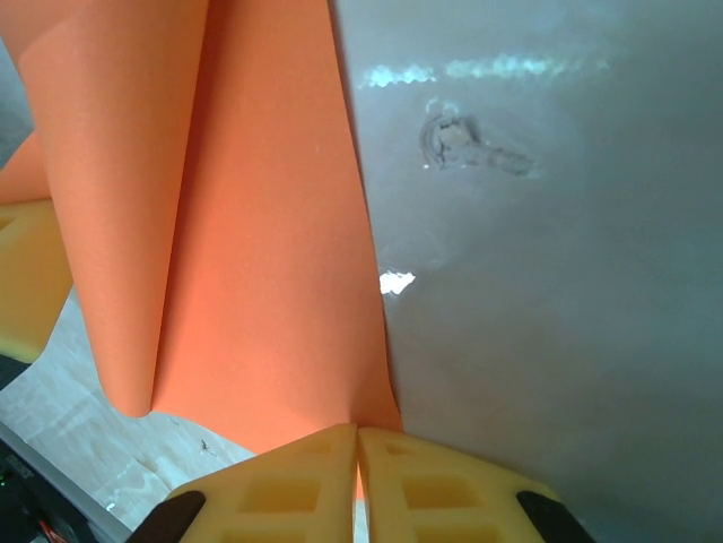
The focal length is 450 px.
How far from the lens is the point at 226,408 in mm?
113

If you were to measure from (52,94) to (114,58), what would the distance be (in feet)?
0.042

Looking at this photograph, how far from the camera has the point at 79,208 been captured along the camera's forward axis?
74mm

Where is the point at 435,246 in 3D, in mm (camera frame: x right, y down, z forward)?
(10, -4, 63)

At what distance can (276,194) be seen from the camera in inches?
2.87

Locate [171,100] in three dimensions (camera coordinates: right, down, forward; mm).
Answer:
(-29, -26, 66)

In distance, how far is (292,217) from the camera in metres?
0.073

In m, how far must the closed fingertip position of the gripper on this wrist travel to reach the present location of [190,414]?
0.060

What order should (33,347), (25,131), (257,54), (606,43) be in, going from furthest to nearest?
(25,131) > (33,347) > (257,54) > (606,43)

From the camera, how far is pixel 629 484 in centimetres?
6.1

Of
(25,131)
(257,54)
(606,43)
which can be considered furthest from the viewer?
(25,131)

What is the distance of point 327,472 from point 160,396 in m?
0.082

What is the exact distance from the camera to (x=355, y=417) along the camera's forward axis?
0.284 feet

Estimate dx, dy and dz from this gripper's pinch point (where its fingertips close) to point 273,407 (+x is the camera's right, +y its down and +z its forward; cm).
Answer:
(-2.1, -0.6, 0.7)

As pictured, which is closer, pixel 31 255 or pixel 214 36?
pixel 214 36

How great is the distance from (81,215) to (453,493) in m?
0.077

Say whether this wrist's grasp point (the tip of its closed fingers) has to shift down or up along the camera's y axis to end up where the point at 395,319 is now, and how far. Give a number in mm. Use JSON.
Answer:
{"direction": "up", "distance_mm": 28}

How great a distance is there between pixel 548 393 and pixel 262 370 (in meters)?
0.059

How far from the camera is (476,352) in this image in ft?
0.219

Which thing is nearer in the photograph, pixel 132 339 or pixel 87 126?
pixel 87 126

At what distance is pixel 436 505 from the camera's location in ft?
0.232

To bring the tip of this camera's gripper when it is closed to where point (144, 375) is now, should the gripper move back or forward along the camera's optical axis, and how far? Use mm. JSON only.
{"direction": "forward", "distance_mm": 18}

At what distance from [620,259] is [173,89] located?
65 millimetres

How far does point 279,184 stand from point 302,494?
0.163 feet

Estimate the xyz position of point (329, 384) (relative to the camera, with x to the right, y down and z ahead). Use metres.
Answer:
(-0.006, 0.021, 0.086)

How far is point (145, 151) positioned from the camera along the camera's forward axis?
6.9cm

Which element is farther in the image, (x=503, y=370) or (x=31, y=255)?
(x=31, y=255)
